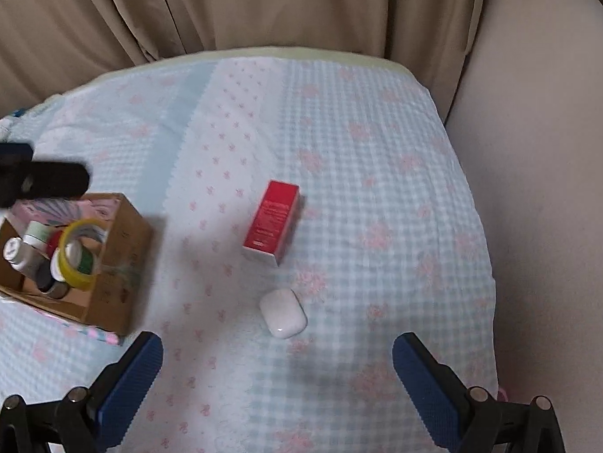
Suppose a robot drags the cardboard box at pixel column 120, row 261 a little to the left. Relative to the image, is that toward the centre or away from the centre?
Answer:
away from the centre
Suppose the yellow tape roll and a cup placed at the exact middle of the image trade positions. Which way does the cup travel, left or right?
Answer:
left
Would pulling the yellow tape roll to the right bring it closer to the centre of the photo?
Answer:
yes
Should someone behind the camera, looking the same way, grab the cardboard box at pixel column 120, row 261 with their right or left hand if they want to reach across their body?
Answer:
right
